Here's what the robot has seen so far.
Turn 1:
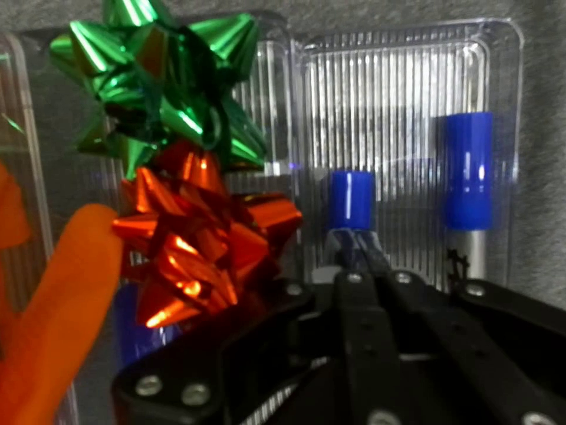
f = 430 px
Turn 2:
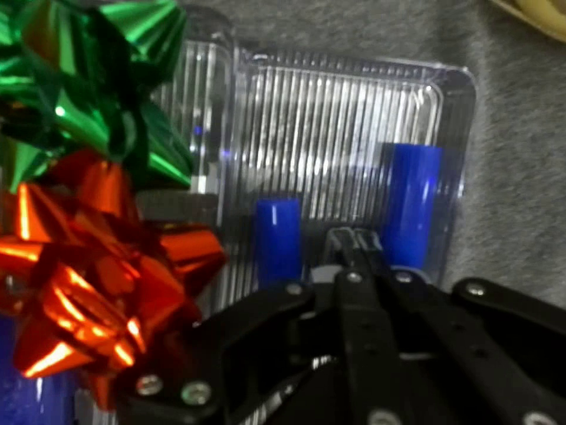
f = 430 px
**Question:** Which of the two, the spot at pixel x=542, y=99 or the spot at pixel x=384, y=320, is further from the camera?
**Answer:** spot at pixel x=542, y=99

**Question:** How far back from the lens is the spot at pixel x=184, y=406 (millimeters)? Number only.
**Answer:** 86

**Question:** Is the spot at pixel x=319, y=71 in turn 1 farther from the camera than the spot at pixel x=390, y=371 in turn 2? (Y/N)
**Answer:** Y.

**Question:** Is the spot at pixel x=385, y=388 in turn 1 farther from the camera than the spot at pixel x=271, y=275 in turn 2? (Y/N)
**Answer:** N.

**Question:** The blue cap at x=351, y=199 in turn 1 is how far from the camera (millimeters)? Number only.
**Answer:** 172

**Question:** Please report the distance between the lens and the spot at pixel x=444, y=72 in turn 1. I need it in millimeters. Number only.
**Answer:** 174

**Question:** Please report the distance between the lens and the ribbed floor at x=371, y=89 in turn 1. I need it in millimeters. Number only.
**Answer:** 177

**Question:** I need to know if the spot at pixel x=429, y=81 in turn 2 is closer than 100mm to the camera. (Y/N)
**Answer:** N.

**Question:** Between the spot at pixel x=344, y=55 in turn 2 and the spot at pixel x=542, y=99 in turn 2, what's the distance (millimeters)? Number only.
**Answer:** 78

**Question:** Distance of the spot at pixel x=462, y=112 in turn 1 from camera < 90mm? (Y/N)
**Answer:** N.

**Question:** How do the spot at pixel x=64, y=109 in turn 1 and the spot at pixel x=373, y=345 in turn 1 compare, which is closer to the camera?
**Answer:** spot at pixel x=373, y=345 in turn 1

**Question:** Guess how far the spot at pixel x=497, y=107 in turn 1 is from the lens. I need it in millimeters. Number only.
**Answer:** 175

